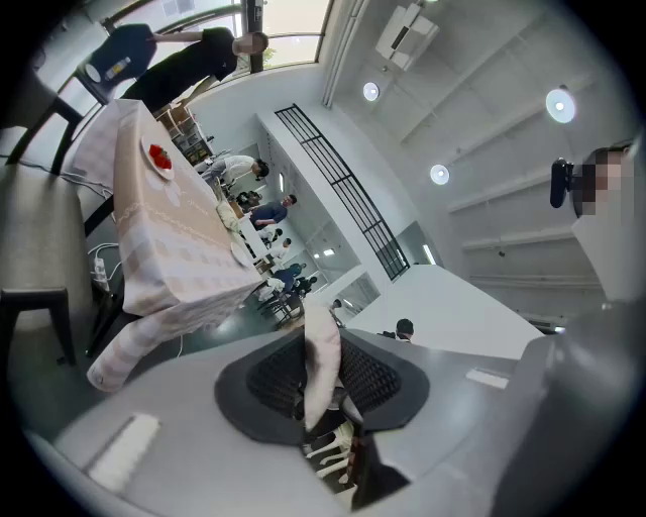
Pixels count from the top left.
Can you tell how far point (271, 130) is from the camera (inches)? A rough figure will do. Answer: 131in or so.
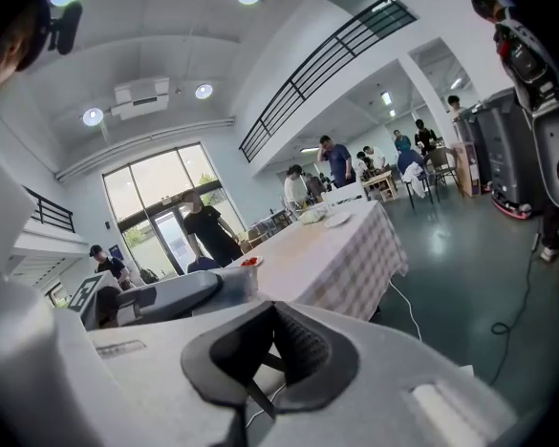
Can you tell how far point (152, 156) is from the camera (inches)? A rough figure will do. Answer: 133in or so.
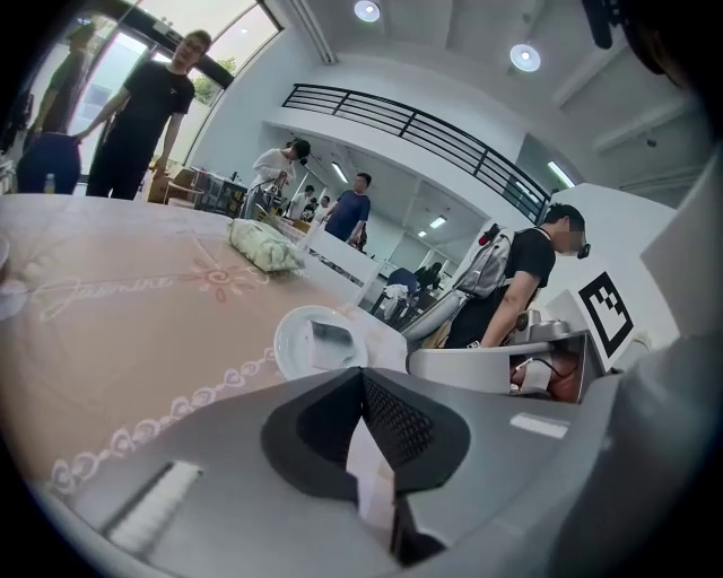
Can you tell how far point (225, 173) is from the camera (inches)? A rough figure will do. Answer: 104in or so.
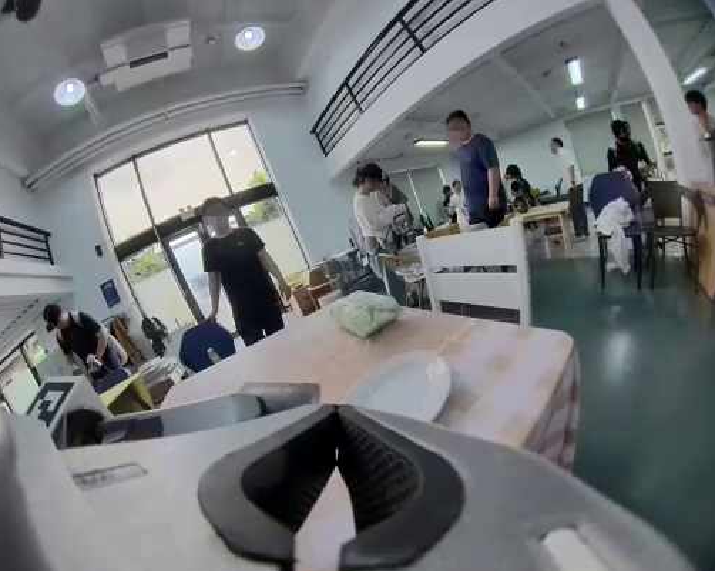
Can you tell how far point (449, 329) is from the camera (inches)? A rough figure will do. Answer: 14in or so.
